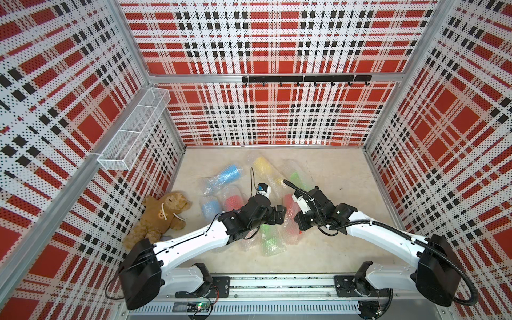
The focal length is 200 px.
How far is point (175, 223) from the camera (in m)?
0.89
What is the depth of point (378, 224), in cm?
51.4
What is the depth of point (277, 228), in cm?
88.2
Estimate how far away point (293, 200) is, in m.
0.78
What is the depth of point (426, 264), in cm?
40.4
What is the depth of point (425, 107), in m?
0.82
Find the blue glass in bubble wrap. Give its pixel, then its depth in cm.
(231, 172), 101.0 cm
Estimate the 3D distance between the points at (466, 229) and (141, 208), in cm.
125.7
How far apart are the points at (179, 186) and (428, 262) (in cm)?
105.8
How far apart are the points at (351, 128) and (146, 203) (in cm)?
116.5
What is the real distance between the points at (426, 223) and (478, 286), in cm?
24.5
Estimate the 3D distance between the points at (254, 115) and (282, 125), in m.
0.18
